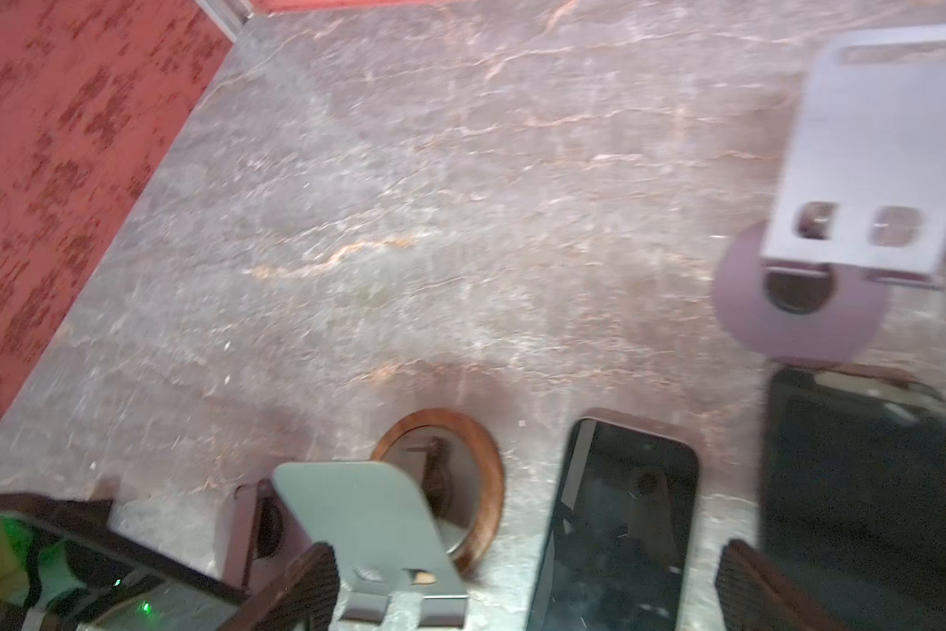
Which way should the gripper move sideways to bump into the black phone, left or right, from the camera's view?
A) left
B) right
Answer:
B) right
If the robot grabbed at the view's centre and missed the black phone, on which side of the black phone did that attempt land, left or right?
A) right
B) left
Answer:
B) left
